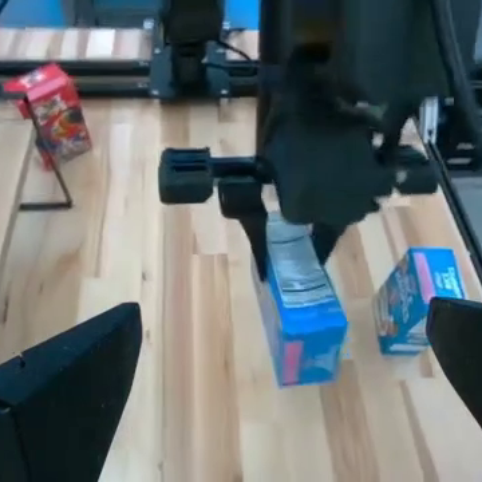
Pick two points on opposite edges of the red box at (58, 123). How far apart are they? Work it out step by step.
Actual size: about 12.1 cm
Edges: (32, 73), (74, 155)
Size in pixels = sqrt((74 - 32)^2 + (155 - 73)^2) = 92 px
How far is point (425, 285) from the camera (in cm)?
40.9
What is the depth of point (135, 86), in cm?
69.2
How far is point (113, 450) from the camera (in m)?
0.42
